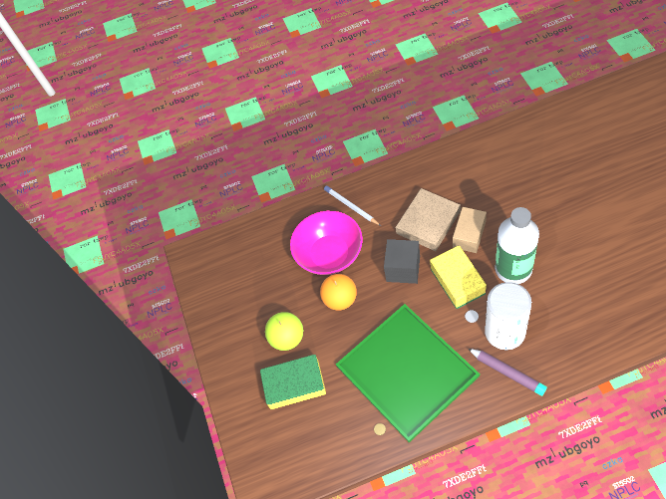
Along the camera's viewing axis, the box at pixel (x=469, y=229) is 1.3m out.
A string stretched from the sponge at pixel (x=292, y=381) to the block at pixel (x=402, y=261) would measure 0.3m.
Between the sponge at pixel (x=292, y=381) and the spot at (x=471, y=124), the one lying at greater depth is the spot at (x=471, y=124).
The spot at (x=239, y=348) lies at a distance from the box at pixel (x=469, y=229) of about 0.4m.
